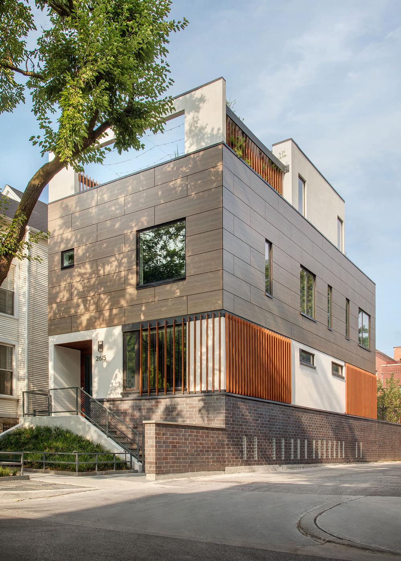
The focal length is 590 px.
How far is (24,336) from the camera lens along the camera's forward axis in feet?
84.7

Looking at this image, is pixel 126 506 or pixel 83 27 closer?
pixel 126 506

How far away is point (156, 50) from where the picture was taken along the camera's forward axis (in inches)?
610

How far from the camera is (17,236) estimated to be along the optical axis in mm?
13336

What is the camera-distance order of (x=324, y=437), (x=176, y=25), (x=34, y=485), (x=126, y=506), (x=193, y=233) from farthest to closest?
(x=324, y=437) > (x=193, y=233) > (x=176, y=25) > (x=34, y=485) > (x=126, y=506)

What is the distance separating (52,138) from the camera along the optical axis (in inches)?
591

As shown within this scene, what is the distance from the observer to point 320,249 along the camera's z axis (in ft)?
85.0

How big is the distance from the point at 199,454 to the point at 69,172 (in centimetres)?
1263

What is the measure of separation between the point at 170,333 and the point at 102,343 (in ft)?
9.99

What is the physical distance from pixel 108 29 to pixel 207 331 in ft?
28.1

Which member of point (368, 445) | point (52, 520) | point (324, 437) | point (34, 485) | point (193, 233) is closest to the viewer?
point (52, 520)

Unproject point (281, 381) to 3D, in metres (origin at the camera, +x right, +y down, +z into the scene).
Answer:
(2.78, 3.47, 20.48)

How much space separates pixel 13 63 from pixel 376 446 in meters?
25.0

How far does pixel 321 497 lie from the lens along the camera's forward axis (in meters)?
9.40

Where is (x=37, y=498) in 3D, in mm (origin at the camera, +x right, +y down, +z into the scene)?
(-2752, 3692, 10062)

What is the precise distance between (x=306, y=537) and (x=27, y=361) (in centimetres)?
2092

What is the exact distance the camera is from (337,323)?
2752cm

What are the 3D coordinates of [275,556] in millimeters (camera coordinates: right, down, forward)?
(709, 2617, 5641)

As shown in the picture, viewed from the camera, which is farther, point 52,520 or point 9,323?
point 9,323

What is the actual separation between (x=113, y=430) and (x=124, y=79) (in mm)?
10459

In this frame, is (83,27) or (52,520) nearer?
(52,520)

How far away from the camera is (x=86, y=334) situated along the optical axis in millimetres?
20953

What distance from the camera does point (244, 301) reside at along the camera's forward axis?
18.6 m
